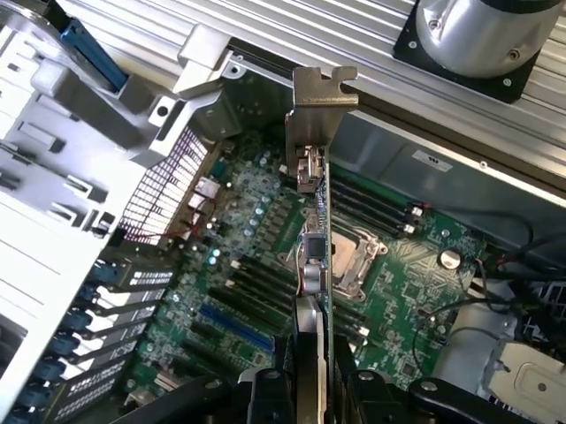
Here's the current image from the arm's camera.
Of the two, the spot at pixel [525, 336] and the spot at pixel [80, 346], the farther is the spot at pixel [525, 336].
Behind the spot at pixel [146, 396], at a greater camera distance, sits the spot at pixel [449, 110], by 6.2 cm.
The camera is separated from the spot at pixel [42, 374] by 25.4 cm.
As far as I can tell, the spot at pixel [370, 402] is 8.3 cm from the camera.
